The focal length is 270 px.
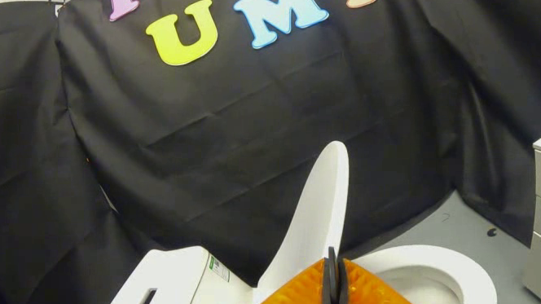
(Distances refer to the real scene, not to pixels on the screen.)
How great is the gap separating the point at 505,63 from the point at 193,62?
1.289 metres

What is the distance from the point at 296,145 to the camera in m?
1.100

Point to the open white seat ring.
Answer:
(462, 281)

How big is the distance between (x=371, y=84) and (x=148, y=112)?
0.985 m

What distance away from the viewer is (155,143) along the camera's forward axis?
1086 mm

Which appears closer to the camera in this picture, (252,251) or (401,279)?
(401,279)

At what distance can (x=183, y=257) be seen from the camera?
0.509 metres

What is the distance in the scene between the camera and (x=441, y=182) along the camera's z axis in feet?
3.726

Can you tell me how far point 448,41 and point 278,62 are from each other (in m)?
0.766

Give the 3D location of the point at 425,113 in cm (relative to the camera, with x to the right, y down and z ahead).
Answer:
(72.5, -21.3, 109.8)

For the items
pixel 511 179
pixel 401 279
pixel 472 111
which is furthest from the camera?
pixel 472 111

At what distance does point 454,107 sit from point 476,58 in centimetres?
31.0

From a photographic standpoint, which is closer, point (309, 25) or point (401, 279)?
point (401, 279)

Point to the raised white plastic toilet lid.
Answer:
(315, 212)

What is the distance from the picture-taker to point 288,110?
109.0 cm

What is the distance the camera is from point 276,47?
3.503 ft

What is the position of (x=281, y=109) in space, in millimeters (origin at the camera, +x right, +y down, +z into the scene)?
(41, -199, 1091)

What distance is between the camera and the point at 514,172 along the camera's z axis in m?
0.764

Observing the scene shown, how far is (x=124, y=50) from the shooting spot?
1042mm
